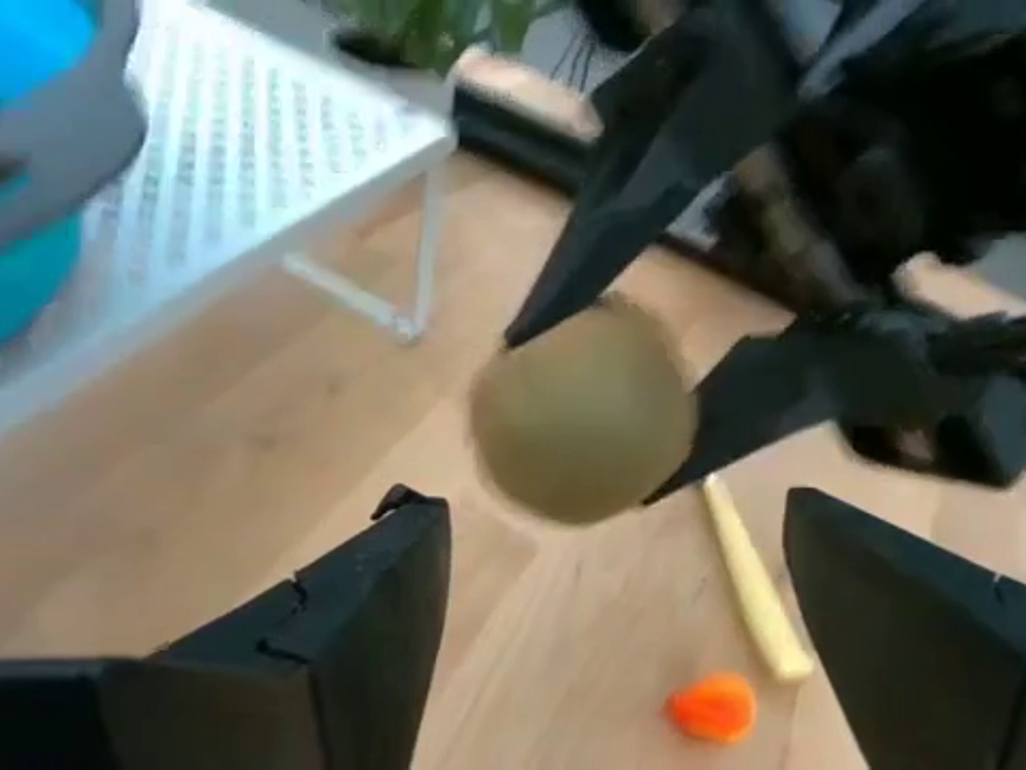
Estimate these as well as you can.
The real-world width of the brownish-green oval fruit located at column 580, row 398 is close to 4.6 cm.
The depth of the brownish-green oval fruit located at column 580, row 398 is 13.3 cm.
